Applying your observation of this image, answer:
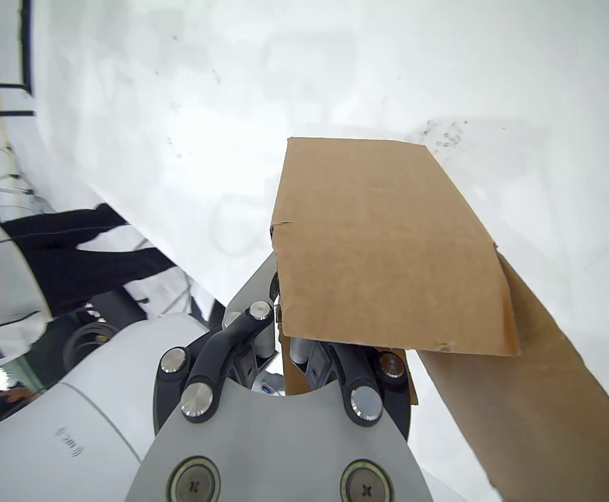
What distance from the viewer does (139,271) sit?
2.680 feet

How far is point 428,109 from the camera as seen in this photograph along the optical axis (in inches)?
5.42

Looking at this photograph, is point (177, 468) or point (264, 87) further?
point (264, 87)

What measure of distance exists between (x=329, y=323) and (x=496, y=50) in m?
0.181

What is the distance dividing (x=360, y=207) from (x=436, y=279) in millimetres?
34

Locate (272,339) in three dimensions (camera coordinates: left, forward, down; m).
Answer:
(0.006, 0.092, 0.036)

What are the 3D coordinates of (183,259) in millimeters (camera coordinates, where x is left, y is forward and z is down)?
(144, 323, 13)

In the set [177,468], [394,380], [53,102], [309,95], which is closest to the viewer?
[177,468]

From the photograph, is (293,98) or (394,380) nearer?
(394,380)

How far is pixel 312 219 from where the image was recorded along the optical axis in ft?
0.258

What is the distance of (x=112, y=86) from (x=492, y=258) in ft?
1.289

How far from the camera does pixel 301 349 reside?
9.1 cm

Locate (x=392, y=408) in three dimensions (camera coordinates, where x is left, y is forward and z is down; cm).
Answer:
(-3.2, 6.5, 4.7)

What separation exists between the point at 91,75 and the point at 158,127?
0.442 feet

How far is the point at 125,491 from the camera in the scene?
256 millimetres

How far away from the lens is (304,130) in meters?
0.181

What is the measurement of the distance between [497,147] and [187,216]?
303 mm

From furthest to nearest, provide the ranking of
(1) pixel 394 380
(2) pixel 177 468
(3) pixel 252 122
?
(3) pixel 252 122 > (1) pixel 394 380 > (2) pixel 177 468

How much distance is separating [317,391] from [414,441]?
289 mm

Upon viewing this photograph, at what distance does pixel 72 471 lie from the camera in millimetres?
227

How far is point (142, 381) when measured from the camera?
12.40 inches

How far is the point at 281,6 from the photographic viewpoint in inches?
6.00
